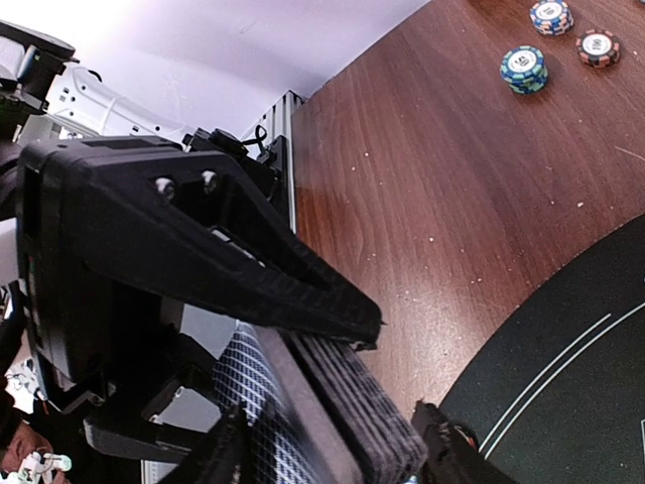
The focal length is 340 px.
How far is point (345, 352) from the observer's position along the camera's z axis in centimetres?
7.7

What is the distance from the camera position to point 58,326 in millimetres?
70

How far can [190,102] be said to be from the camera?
58.4 cm

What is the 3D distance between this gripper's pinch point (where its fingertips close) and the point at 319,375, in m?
0.035

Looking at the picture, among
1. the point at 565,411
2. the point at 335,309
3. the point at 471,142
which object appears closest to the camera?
the point at 335,309

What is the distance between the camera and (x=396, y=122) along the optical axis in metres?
0.357

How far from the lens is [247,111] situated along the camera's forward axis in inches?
24.48

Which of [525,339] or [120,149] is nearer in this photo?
[120,149]

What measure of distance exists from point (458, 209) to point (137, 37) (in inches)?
22.26

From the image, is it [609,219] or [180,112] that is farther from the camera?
[180,112]

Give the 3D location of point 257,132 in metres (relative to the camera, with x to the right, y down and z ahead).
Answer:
(-0.109, -0.165, 0.508)

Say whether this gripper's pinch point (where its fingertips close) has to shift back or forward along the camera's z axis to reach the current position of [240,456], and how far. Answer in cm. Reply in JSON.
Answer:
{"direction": "back", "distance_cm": 1.7}

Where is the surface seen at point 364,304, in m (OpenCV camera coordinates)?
(0.010, 0.017, 0.089)

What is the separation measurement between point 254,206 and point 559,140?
24.1 centimetres

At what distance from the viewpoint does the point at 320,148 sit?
0.445 m

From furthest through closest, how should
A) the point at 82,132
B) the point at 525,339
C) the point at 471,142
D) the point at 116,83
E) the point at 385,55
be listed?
the point at 116,83 → the point at 385,55 → the point at 82,132 → the point at 471,142 → the point at 525,339

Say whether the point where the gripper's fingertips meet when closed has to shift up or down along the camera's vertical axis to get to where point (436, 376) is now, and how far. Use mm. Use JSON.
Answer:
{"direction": "down", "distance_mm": 48}

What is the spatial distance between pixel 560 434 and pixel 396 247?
205 millimetres

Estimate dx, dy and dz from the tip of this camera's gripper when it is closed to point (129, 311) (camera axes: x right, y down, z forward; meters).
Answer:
(-0.070, -0.030, 0.011)

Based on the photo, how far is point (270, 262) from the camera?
0.099 meters

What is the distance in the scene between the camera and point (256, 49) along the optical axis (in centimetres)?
50.7

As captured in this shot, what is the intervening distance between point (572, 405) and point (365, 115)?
36.7 cm

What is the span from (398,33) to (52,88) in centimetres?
44.8

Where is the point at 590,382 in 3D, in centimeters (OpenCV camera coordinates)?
(15.9, 8.7, 15.2)

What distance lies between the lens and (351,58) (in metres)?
0.531

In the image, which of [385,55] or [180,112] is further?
[180,112]

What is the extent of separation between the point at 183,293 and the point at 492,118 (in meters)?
0.293
